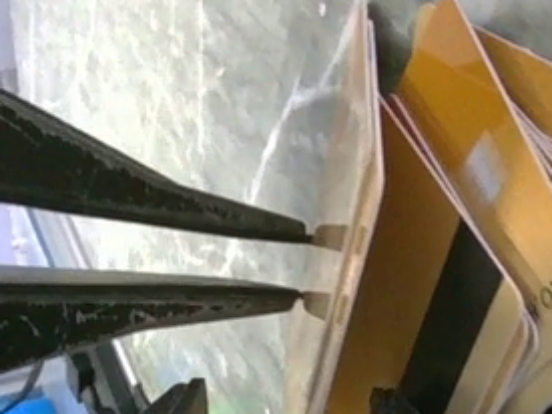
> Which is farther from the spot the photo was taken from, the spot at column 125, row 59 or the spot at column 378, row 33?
The spot at column 125, row 59.
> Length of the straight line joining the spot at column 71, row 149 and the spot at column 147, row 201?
Approx. 0.7 inches.
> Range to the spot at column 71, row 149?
Approx. 6.0 inches.
